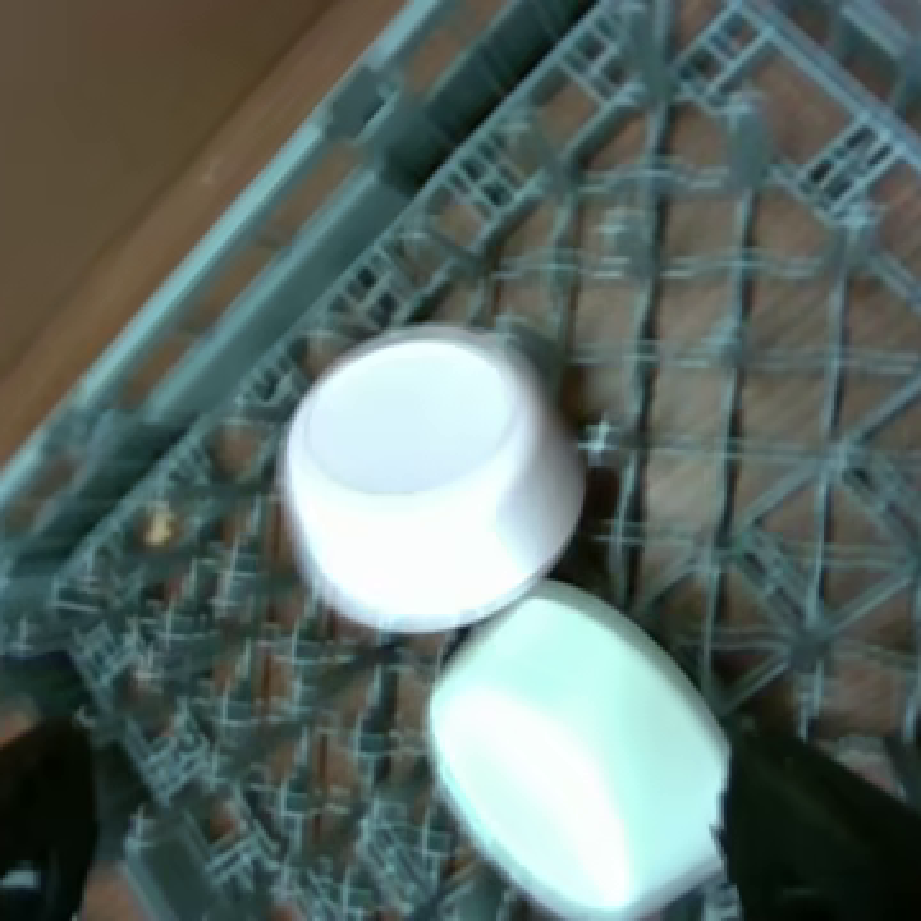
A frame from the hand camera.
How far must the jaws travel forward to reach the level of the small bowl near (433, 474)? Roughly 19.1 centimetres ahead of the tips.
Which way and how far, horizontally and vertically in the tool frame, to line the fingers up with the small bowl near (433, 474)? Move 0.8 centimetres right and 5.6 centimetres down.
